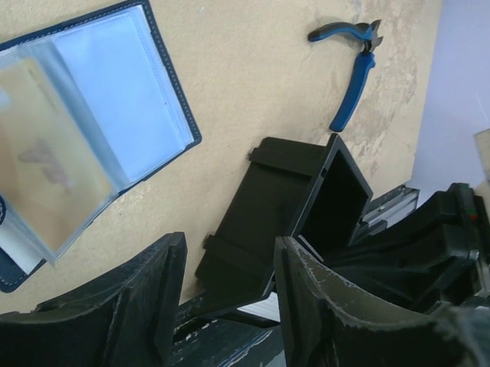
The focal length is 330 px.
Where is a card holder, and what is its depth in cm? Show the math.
Pixel: (56, 121)
Edges: (9, 41), (83, 229)
Size in the image = √((83 - 9)² + (229 - 41)²) = 202 px
Physical size ≈ 10.4 cm
Depth = focal length × physical size / size in the image = 330 × 10.4 / 202 = 17.0 cm
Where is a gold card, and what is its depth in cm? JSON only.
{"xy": [4, 116], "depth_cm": 15.5}
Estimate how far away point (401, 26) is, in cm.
50.6
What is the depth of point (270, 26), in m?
0.294
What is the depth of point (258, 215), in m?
0.278
